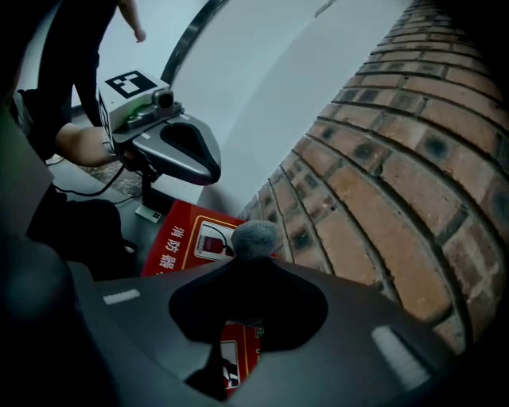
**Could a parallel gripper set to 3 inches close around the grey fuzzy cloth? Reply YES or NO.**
YES

